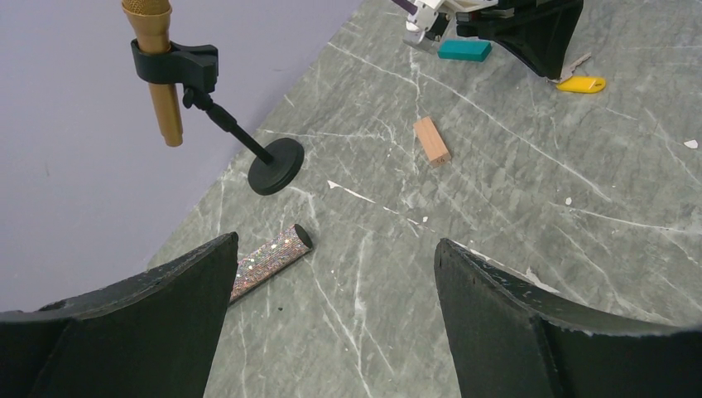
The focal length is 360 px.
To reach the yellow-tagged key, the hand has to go right.
